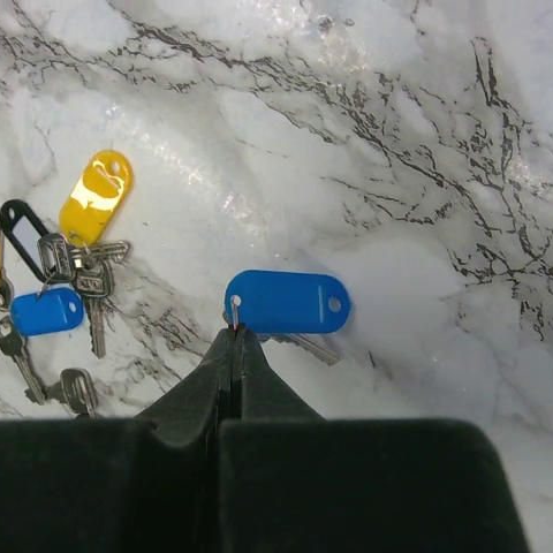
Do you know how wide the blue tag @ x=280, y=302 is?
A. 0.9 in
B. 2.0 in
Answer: A. 0.9 in
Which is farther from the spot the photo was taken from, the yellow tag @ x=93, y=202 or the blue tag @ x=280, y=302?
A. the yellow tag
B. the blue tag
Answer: A. the yellow tag
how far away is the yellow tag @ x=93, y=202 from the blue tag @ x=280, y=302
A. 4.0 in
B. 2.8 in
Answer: A. 4.0 in
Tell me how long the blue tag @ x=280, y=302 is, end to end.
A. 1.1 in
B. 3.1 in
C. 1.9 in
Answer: C. 1.9 in
